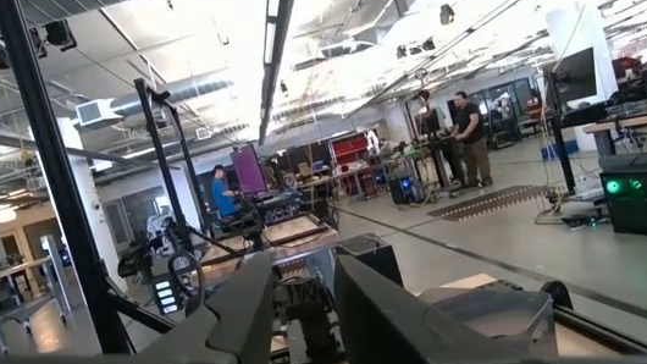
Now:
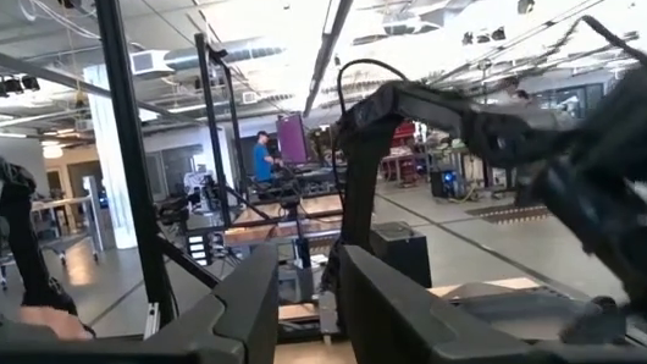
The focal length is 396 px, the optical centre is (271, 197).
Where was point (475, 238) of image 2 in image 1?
[440, 239]
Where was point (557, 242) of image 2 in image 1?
[515, 230]
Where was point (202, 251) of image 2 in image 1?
[170, 296]
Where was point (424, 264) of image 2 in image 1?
[396, 273]
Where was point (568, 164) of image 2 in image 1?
moved
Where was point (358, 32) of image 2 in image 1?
[298, 58]
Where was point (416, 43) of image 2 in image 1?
[355, 61]
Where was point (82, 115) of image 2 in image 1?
[32, 173]
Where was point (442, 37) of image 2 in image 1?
[377, 53]
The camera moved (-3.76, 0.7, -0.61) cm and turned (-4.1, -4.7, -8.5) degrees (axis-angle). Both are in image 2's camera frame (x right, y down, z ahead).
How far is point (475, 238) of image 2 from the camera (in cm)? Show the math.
Same point in image 1: (440, 239)
Lens distortion: small
Corrected for the turn = (440, 239) rotated by (4.1, 4.7, 8.5) degrees = (472, 239)
Disparity in x = 472 - 475 = -3 px, too small to triangulate
Estimated depth ~ 389.2 cm
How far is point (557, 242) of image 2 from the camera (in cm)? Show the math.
Same point in image 1: (515, 230)
Lens distortion: small
Corrected for the turn = (515, 230) rotated by (4.1, 4.7, 8.5) degrees = (554, 243)
Disparity in x = 554 - 557 = -3 px, too small to triangulate
Estimated depth ~ 344.9 cm
